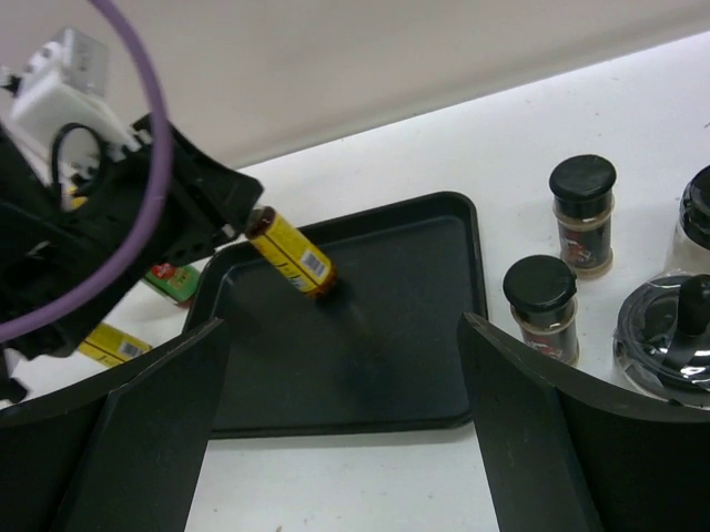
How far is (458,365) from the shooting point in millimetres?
362

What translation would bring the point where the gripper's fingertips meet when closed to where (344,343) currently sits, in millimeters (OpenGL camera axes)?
(-7, -52, -276)

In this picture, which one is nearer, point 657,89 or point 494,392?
point 494,392

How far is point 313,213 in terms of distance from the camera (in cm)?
55.8

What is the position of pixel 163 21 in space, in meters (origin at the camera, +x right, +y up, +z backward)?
(-0.242, 0.311, -0.540)

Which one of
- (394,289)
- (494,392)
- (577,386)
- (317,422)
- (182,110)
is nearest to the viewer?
(577,386)

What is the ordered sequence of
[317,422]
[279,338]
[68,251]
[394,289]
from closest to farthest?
[68,251] < [317,422] < [394,289] < [279,338]

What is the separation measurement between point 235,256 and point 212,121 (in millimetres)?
262

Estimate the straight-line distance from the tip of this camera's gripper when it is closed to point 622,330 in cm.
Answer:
16.0

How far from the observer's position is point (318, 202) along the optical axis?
0.566m

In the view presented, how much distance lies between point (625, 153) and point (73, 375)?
0.709 meters

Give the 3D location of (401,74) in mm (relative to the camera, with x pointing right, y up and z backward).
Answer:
(58, 257, -572)

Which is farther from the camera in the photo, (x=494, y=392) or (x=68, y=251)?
(x=68, y=251)

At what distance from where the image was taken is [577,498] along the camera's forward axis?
6.8cm

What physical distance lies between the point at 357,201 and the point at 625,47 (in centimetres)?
35.9

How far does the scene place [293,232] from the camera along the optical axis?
0.399 metres

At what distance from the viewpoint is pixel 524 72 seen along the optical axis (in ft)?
1.797

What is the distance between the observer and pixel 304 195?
587 mm

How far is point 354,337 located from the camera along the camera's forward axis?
423 millimetres

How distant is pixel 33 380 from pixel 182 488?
663 millimetres

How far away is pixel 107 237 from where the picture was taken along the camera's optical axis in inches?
9.81

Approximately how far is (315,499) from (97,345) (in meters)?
0.291

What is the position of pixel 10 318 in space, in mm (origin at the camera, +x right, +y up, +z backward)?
(-172, -24, -214)

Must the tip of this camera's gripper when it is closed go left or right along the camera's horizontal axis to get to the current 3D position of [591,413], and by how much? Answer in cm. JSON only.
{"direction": "right", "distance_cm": 4.0}

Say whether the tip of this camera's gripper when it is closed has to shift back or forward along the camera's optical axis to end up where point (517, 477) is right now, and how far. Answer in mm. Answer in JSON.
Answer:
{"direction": "back", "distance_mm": 55}

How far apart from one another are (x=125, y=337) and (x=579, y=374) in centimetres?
51.4

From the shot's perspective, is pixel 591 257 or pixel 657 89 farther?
pixel 657 89
